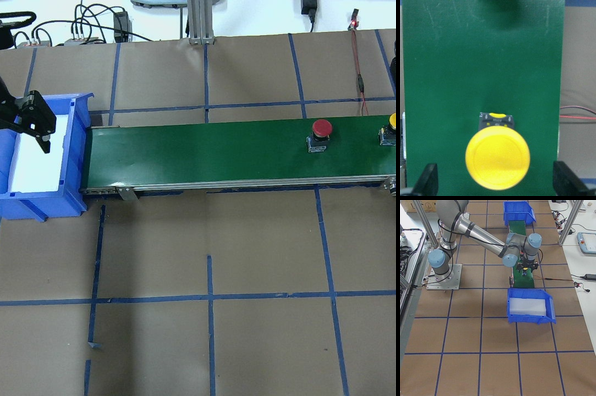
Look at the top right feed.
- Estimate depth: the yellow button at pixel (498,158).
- The yellow button at pixel (498,158) sits about 14.0 centimetres away.
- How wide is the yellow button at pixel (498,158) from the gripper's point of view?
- Around 4.7 centimetres across.
